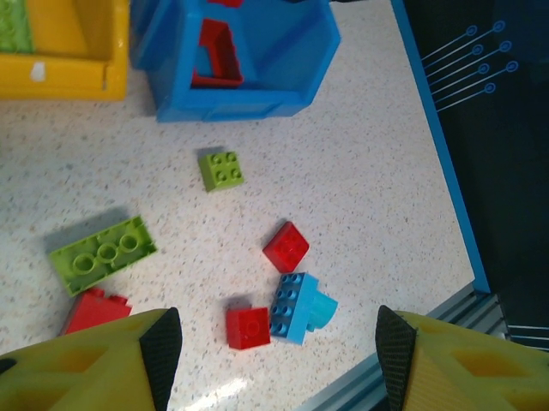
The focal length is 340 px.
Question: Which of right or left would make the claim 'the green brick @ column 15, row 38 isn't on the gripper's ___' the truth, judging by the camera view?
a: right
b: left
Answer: a

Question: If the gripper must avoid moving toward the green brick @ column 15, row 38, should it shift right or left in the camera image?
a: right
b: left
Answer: a

